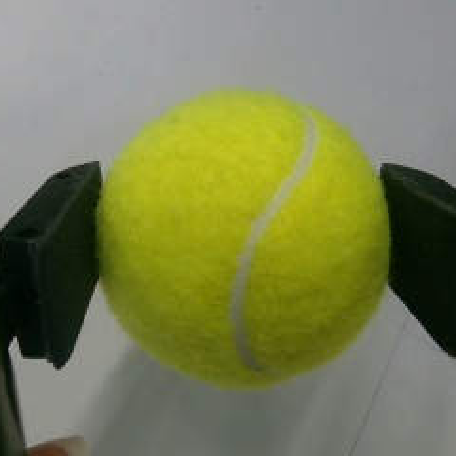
1. i need the depth for the tennis ball
Tell me briefly.
Roughly 8 cm.
2. The tennis ball width? Answer in a sentence.
I'd say 6 cm.
